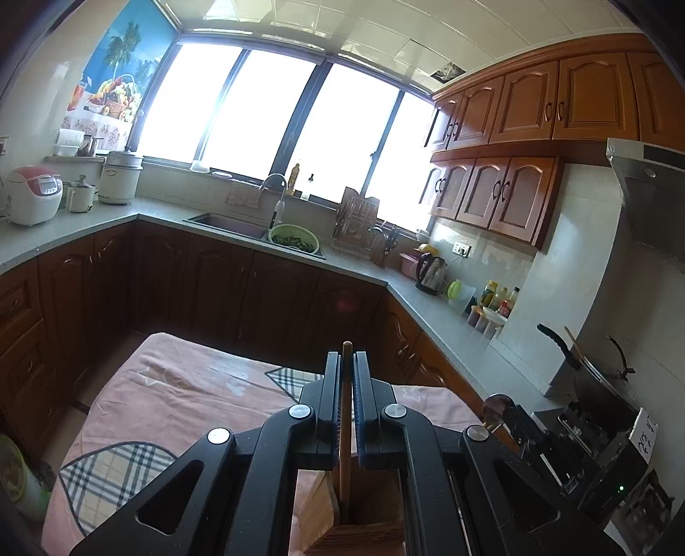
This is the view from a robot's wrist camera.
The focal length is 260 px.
| the spot at (363, 143) depth estimate | 1.82 m |
| dist the spot at (324, 413) to the spot at (510, 404) | 0.22 m |
| depth of the spot at (510, 404) | 0.21 m |
| straight-line distance the spot at (363, 143) to the spot at (478, 155) | 0.94 m |
